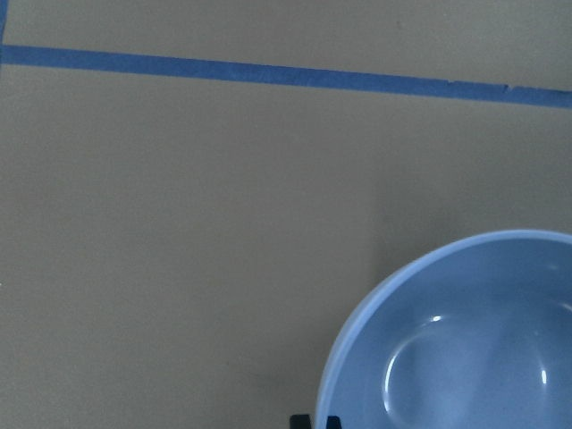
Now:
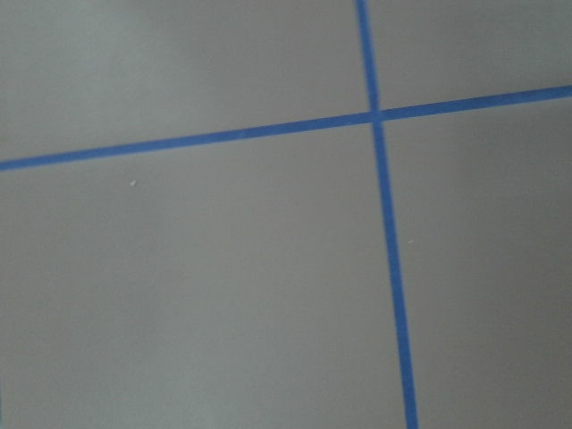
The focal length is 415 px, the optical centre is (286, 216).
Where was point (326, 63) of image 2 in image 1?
out of view
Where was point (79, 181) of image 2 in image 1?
out of view
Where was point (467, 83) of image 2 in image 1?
[127, 30]
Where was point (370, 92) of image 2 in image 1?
out of view
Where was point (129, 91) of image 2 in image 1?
out of view
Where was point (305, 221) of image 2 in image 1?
out of view
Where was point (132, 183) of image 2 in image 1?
out of view
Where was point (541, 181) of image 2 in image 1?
[217, 214]
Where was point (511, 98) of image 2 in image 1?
[194, 69]
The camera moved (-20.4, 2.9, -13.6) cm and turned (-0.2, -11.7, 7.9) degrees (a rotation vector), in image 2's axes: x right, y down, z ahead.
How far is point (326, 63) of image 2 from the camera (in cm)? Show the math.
Same point in image 1: out of view, so can't triangulate
Depth ≈ 37.7 cm
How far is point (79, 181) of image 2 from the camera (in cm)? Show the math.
Same point in image 1: out of view, so can't triangulate
Depth ≈ 41.0 cm
